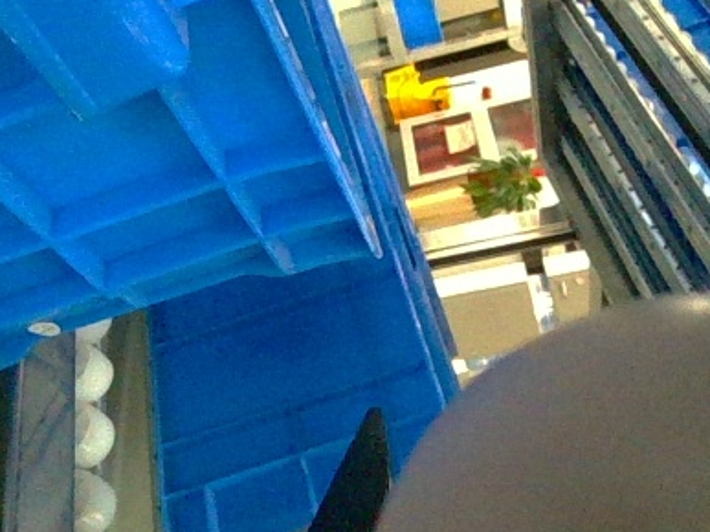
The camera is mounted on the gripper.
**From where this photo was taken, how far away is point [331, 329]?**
48.3cm

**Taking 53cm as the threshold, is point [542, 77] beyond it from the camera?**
yes

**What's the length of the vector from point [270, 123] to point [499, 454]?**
14.2cm

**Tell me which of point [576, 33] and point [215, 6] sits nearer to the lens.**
point [215, 6]

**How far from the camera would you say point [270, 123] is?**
19.3cm

